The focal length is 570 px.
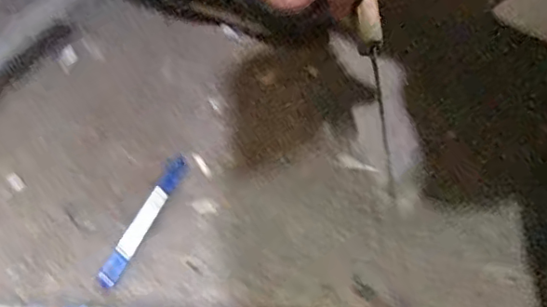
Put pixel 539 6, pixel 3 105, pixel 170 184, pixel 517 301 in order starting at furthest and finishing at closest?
pixel 539 6, pixel 3 105, pixel 170 184, pixel 517 301

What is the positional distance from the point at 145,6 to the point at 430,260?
0.392 meters

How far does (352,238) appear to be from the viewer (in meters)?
0.466

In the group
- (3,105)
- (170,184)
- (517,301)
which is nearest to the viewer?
(517,301)

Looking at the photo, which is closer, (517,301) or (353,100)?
(517,301)

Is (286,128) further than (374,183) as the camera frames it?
Yes

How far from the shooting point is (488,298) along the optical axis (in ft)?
1.431

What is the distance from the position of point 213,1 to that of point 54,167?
0.251 meters

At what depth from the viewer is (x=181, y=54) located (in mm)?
614

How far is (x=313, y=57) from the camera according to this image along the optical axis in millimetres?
607

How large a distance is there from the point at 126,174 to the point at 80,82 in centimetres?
13.5

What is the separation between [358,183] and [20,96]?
0.335 meters

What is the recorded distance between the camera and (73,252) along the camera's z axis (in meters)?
0.452

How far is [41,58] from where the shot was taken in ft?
1.896

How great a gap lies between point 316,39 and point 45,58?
28.0cm

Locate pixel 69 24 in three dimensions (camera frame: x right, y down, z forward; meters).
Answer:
(-0.216, -0.137, 0.609)

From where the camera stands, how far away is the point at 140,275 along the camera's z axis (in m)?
0.436

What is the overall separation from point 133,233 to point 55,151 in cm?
13.5

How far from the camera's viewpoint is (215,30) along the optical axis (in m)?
0.628

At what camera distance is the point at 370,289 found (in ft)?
1.436

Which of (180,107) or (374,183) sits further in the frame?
(180,107)

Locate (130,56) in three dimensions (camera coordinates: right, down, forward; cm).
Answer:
(-15.2, -10.3, 61.1)

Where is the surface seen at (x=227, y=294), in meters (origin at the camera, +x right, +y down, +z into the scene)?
(-0.035, 0.106, 0.432)
